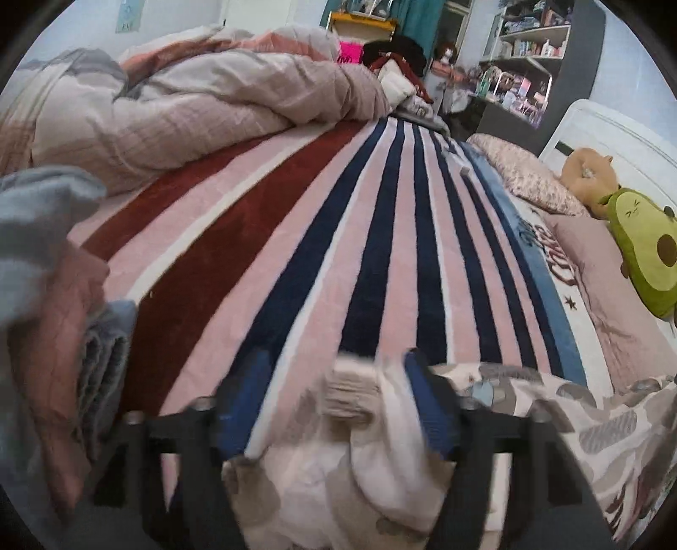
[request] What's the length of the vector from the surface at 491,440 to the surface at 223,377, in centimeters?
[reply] roughly 16.3 centimeters
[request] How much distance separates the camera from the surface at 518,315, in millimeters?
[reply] Looks like 268 millimeters.
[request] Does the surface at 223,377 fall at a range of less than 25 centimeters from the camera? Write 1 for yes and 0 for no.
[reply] 1
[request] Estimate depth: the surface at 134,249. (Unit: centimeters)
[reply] Roughly 20.9 centimeters.
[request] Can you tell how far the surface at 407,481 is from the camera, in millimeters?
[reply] Roughly 113 millimeters.
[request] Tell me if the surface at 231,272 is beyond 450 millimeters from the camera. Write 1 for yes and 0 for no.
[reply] 0
